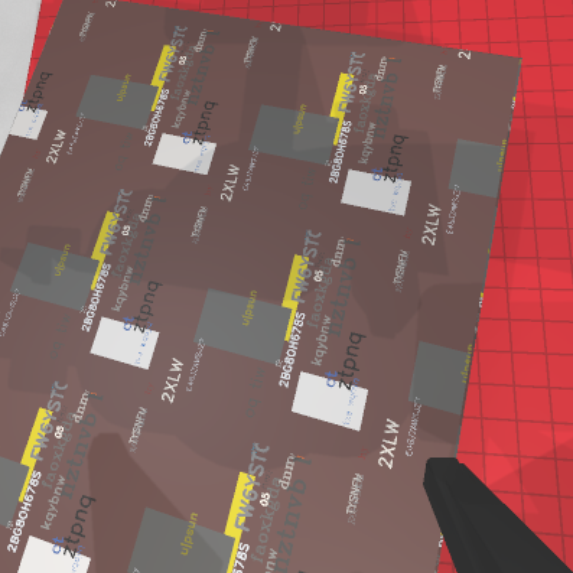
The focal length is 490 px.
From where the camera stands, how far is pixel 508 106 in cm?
12.8

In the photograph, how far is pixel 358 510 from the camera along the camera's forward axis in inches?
4.57

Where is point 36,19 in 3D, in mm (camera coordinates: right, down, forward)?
(-123, -131, 223)

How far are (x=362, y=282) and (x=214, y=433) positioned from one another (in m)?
0.052

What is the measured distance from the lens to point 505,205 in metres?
0.191

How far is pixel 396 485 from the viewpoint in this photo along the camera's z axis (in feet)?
0.381

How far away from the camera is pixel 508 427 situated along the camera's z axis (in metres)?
0.179

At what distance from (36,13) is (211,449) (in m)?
0.228

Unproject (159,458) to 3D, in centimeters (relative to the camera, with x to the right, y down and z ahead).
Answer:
(-3.1, 4.1, 12.1)

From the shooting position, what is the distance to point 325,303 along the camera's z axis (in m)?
0.124

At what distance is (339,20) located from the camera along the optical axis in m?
0.209

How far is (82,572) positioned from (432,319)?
102 millimetres

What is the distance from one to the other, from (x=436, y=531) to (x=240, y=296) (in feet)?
0.226

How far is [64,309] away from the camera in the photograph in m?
0.129
